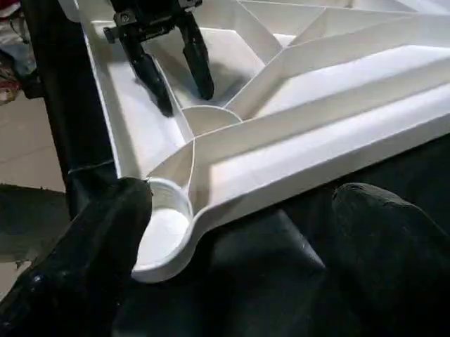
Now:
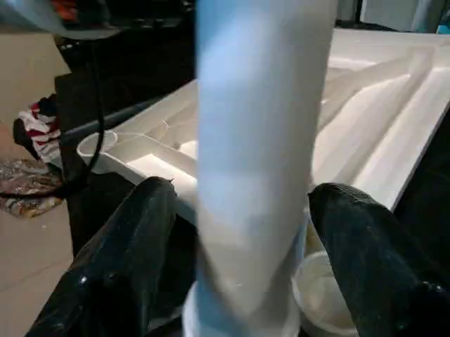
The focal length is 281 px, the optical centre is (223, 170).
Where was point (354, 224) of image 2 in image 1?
on the gripper
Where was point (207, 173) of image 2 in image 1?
moved
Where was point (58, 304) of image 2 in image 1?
on the gripper
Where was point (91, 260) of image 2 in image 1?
on the gripper
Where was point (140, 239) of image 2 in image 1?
on the gripper
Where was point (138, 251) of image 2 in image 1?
on the gripper
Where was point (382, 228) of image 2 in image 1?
on the gripper
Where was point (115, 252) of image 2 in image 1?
on the gripper
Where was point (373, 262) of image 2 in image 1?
on the gripper
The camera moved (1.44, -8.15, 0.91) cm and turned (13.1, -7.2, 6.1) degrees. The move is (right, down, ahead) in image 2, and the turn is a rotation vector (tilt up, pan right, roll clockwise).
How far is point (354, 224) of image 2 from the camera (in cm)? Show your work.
Same point in image 1: it moves with the camera, so can't triangulate
Depth ~ 7.5 cm
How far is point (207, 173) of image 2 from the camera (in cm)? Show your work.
Same point in image 1: it moved, so can't triangulate
Depth ~ 9.0 cm
